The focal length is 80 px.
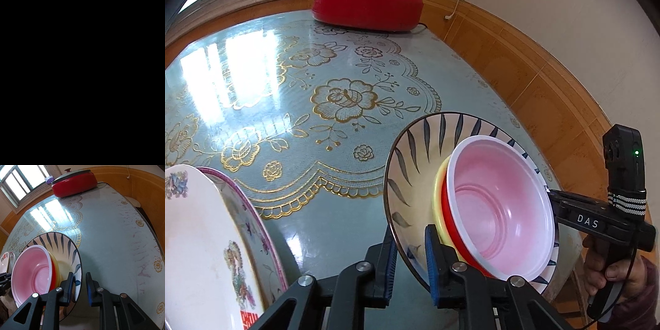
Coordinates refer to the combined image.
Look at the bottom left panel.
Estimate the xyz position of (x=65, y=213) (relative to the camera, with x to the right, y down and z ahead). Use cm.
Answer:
(-6.7, -14.0, 29.5)

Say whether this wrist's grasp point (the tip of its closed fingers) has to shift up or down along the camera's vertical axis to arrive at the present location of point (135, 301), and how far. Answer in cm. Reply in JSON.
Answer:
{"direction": "down", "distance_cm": 4.3}

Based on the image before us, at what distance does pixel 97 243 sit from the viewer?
0.571 ft

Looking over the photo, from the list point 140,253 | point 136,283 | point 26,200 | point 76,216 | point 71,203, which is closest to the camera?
point 136,283

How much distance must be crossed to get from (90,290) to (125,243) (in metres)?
0.128

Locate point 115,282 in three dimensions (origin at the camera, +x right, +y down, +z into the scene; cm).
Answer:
(6.0, 6.1, 11.9)

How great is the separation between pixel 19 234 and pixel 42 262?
0.422m

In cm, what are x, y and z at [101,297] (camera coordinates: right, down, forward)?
(2.0, 5.0, 6.6)

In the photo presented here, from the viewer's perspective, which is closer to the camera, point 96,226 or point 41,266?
point 41,266

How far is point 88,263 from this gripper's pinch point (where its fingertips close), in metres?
0.036

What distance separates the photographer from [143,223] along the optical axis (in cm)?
16.6

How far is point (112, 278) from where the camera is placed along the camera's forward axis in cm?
12.6

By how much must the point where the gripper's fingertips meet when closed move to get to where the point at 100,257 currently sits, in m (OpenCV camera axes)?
(0.041, -0.027, 0.029)

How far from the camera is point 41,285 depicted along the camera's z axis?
128mm

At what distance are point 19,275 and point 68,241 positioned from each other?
12.8 cm

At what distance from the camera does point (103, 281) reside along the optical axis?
0.419 ft

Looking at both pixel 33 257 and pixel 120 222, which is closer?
pixel 33 257

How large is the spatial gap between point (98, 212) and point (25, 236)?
359 mm

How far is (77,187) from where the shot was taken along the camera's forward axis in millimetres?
355

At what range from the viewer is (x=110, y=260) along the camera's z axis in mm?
145

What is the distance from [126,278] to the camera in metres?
0.117

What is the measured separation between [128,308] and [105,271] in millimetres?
92

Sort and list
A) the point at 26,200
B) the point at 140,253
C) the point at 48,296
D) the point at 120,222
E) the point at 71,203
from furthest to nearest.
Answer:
the point at 26,200 → the point at 71,203 → the point at 120,222 → the point at 140,253 → the point at 48,296

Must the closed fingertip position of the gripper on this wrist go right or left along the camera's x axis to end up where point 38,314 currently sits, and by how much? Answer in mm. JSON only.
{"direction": "left", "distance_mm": 35}

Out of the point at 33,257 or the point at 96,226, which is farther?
the point at 96,226

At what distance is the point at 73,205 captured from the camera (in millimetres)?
322

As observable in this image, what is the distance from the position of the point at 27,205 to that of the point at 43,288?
1.817 m
